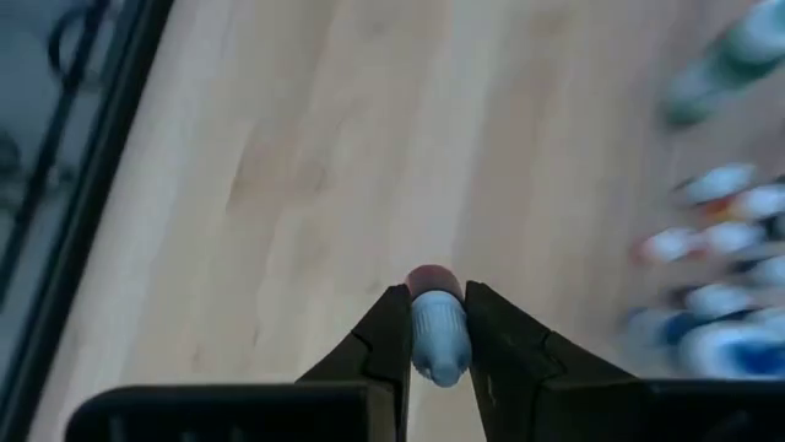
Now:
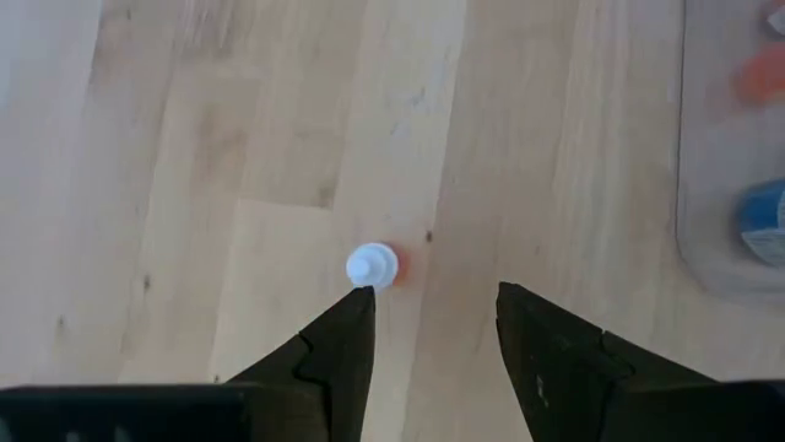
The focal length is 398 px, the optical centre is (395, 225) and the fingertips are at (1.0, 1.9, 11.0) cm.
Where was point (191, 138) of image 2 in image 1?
[293, 243]
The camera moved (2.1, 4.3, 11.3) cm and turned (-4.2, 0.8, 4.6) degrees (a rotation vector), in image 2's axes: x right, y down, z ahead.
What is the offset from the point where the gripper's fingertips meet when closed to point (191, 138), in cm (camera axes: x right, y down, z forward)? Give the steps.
In image 1: (293, 243)
Lens distortion: small
With the camera's turn undone = (293, 243) rotated by (4.2, -0.8, -4.6) degrees = (288, 222)
Parallax in x = 288 − 191 = 97 px
Pixels from centre = 288 − 395 = -107 px
Depth = (focal length × move right − pixels from centre × move ahead) ÷ parallax = (398 × 2.1 − (-107) × 11.3) ÷ 97 = (835.8 − (-1209.1)) ÷ 97 = 2044.9 ÷ 97 = 21.1 cm
Right of the camera = (x − centre x) × depth ÷ focal length = (191 − 395) × 21.1 ÷ 398 = -10.8 cm
Down from the camera = (y − centre y) × depth ÷ focal length = (138 − 225) × 21.1 ÷ 398 = -4.6 cm
From the fingertips = (right, down, depth) − fingertips = (-10.8, -4.6, 21.1) − (1.0, 1.9, 11.0) = (-11.8, -6.5, 10.1) cm
Is that point where the fingertips would close? no
